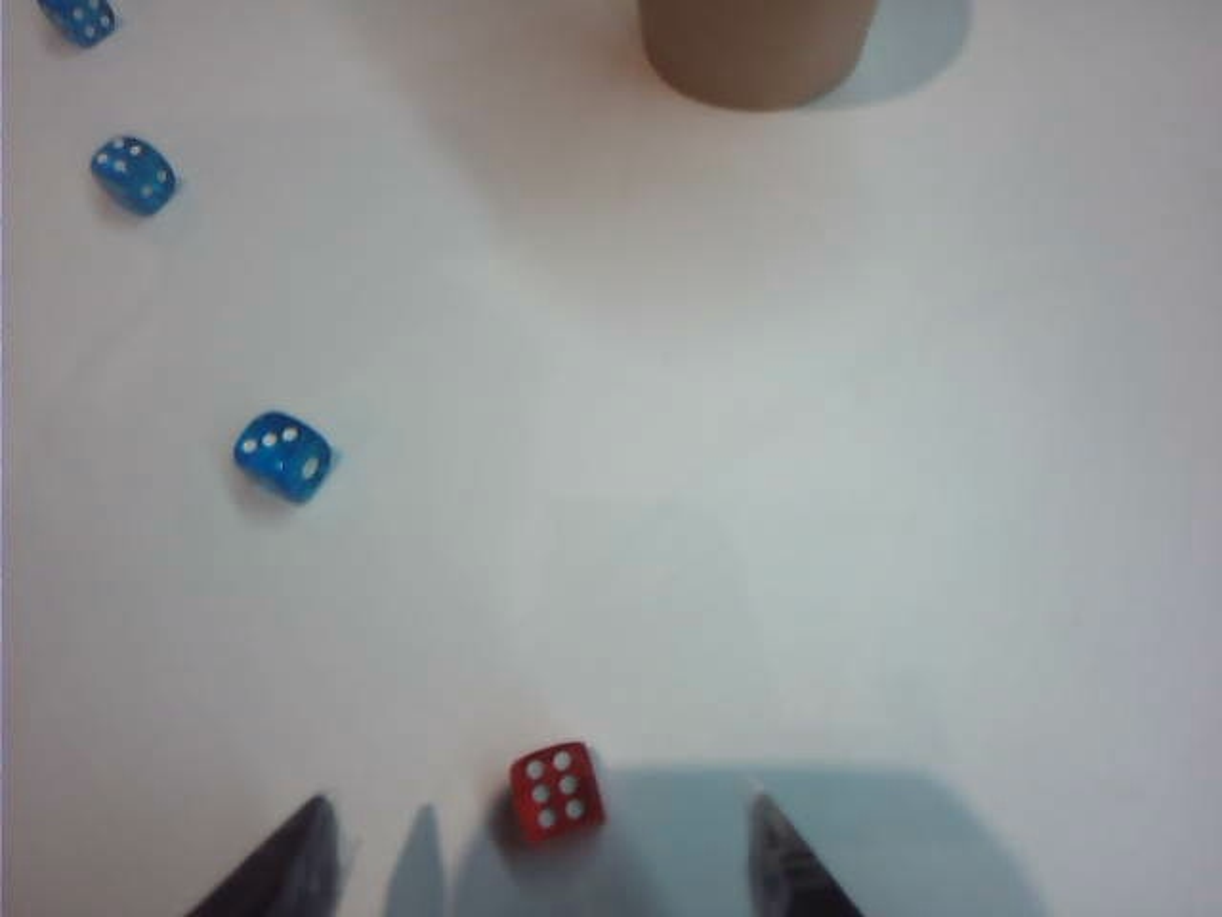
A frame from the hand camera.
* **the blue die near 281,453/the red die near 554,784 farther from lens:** blue die
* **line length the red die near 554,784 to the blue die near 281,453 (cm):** 7.2
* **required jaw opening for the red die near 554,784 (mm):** 12
